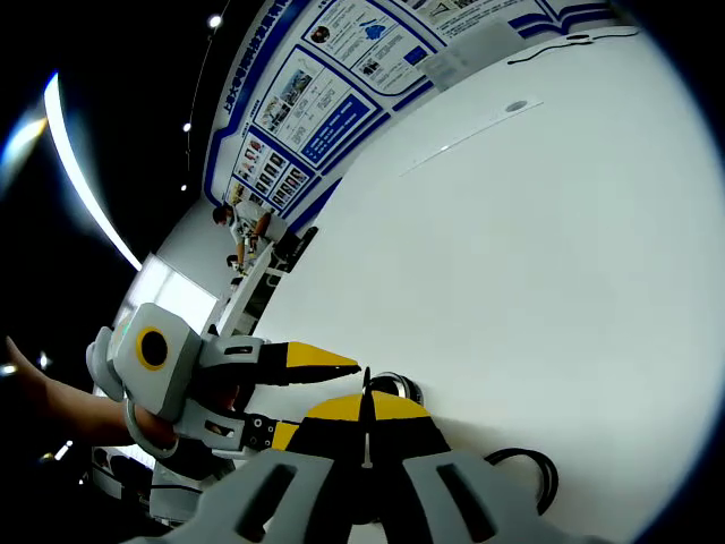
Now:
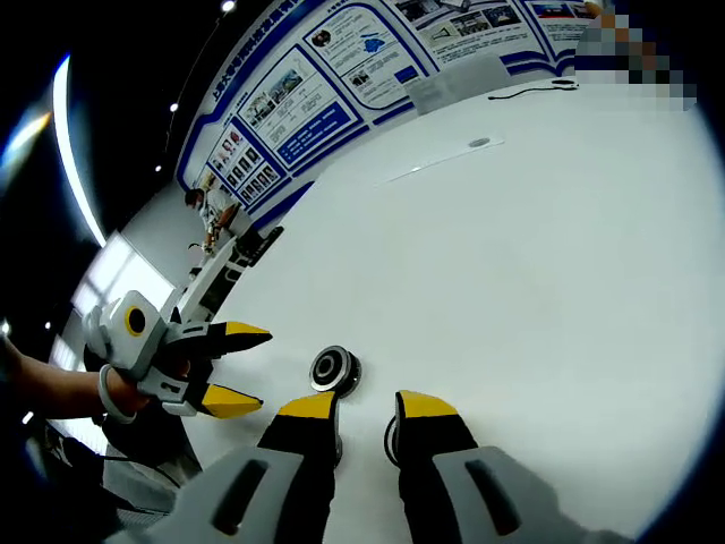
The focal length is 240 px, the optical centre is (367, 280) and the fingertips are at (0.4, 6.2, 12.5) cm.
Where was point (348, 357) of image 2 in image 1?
[403, 381]
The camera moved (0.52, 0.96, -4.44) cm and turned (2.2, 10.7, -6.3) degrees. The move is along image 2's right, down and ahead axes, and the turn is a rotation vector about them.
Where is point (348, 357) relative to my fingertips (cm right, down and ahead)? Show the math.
In image 1: (403, 381)
Lens distortion: too large to triangulate
Depth: about 17.8 cm
Right of the camera: about -1.4 cm
Down from the camera: about 6.0 cm
From the fingertips = (right, down, depth) - fingertips = (-1.4, 6.0, 17.8) - (0.4, 6.2, 12.5) = (-1.8, -0.2, 5.3) cm
Between the fingers? no
